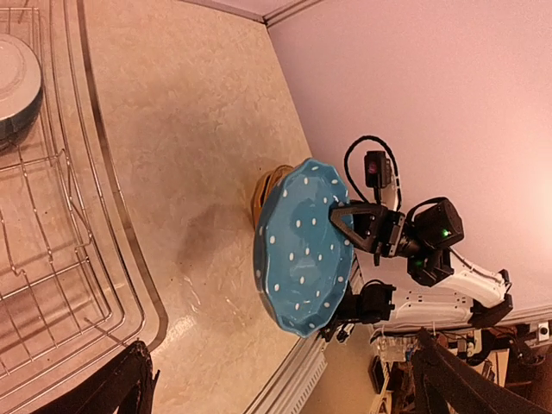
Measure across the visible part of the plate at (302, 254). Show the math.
Physical size: about 18.1 cm
Edge pixels: (303, 163), (303, 336)
Apparent size = 336 - 163 = 173 px
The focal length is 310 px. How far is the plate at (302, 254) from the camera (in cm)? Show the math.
Depth = focal length * physical size / apparent size = 310 * 18.1 / 173 = 32.4 cm
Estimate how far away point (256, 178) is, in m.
0.563
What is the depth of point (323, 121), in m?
0.810
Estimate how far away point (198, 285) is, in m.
0.406
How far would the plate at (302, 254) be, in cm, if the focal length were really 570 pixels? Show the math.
Depth = focal length * physical size / apparent size = 570 * 18.1 / 173 = 59.6 cm
